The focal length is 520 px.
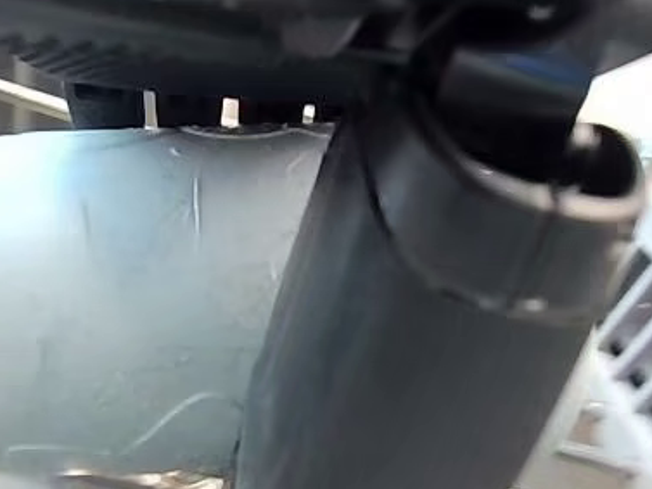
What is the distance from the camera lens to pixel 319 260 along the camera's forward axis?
0.06 meters

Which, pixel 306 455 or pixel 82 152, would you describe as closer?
pixel 306 455

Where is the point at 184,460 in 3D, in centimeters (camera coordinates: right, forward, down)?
(-2.5, 9.2, 3.8)

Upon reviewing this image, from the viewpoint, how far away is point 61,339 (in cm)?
8.8

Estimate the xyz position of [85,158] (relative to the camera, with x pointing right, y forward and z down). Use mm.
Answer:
(-45, 94, -16)

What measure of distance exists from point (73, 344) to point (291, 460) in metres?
0.04

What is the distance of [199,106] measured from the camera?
3.78 inches

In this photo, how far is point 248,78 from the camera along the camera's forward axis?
6.7 centimetres

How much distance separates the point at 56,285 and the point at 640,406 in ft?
0.76

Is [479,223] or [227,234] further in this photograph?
[227,234]

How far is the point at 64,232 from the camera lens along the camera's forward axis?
0.09 metres

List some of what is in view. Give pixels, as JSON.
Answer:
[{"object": "cup", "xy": [87, 292]}]

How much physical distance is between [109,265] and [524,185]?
0.07 m

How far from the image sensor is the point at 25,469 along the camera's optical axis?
94mm

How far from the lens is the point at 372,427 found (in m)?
0.07

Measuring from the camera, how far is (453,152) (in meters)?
0.05

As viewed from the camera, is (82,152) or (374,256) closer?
(374,256)

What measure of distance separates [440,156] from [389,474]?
42 mm
